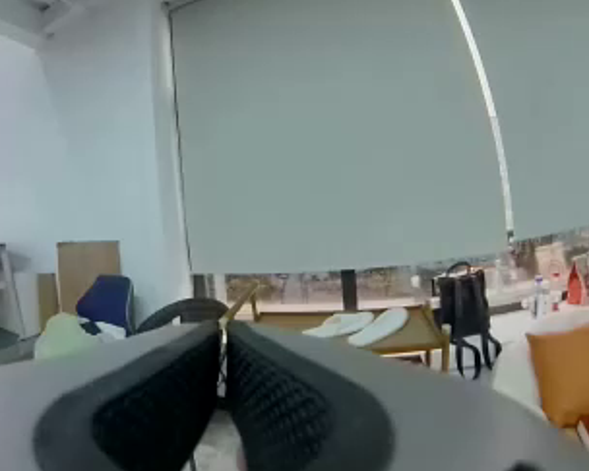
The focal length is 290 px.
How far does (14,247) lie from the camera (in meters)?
1.783

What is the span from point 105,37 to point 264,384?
2.270 meters

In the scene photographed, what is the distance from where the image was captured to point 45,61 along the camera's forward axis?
1523 millimetres

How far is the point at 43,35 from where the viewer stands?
144.6cm

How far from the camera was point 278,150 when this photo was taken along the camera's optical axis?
1535mm

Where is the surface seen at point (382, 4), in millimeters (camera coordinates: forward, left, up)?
(1336, -560, 1237)

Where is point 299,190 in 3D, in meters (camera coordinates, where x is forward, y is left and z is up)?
(1.545, -0.029, 0.232)

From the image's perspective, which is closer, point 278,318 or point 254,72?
point 278,318

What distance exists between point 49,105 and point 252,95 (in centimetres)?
162.2

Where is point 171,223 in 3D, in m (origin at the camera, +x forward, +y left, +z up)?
(1.578, 0.699, 0.052)

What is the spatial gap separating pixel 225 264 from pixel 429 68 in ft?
5.052

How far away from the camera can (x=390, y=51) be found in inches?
54.10

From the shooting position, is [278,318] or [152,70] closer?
[278,318]

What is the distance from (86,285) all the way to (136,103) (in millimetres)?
1246

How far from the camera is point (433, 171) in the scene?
1431 mm

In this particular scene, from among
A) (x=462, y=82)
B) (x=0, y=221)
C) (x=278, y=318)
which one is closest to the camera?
(x=278, y=318)

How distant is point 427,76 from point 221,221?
1.366 m

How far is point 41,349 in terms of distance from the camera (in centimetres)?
110.5

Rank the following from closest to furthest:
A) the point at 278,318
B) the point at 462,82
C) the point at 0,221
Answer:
the point at 278,318
the point at 462,82
the point at 0,221

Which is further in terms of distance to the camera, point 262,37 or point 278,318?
point 262,37

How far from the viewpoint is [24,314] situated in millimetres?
1591

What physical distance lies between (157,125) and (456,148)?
1614 mm

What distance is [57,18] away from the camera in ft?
4.441
